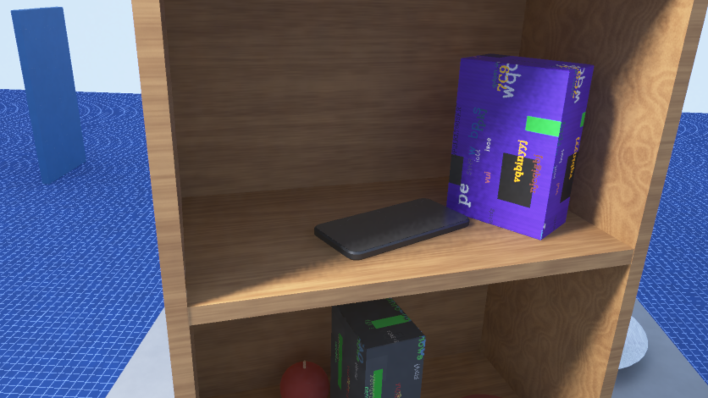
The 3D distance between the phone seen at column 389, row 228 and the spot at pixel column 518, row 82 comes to 17.6 centimetres.
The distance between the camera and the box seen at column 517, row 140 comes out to 51.5 centimetres.
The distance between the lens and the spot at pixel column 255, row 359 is 70.5 centimetres.
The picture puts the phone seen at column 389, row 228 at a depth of 52.2 centimetres.
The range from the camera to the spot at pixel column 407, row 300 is 74.3 centimetres.
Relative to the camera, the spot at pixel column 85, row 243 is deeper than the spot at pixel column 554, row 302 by 183.1 centimetres.
